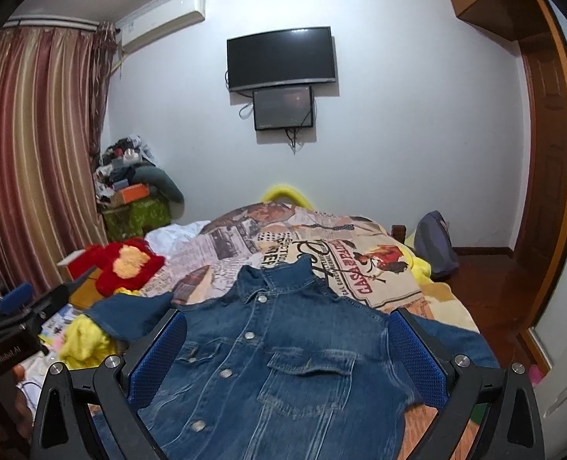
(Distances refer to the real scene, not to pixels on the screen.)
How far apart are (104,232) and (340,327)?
195.5 centimetres

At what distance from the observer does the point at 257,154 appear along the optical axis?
168.0cm

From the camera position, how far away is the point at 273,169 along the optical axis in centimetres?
170.4

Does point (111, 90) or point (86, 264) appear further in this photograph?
point (111, 90)

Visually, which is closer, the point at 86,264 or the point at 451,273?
the point at 86,264

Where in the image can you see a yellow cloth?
[83,339]

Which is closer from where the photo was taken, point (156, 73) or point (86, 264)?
point (86, 264)

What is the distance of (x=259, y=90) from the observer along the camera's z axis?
1426 millimetres

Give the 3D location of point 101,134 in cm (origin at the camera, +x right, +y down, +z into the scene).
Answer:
(-178.0, -95.6, 168.8)

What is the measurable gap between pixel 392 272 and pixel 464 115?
1.596 meters

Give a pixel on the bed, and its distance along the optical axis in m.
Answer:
(362, 250), 0.698 m

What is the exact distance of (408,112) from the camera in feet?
4.447

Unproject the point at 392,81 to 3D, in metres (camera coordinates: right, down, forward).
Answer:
(0.745, -1.043, 1.291)

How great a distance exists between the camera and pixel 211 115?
1.610 m

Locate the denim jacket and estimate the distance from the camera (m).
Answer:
(284, 365), 0.336 m

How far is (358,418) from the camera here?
0.201 m

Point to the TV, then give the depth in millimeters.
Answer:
(281, 58), 1310 millimeters

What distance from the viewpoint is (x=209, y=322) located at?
48.7cm

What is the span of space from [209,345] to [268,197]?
4.688ft

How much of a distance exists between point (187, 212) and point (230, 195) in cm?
45.5

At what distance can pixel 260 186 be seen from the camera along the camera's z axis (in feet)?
5.798
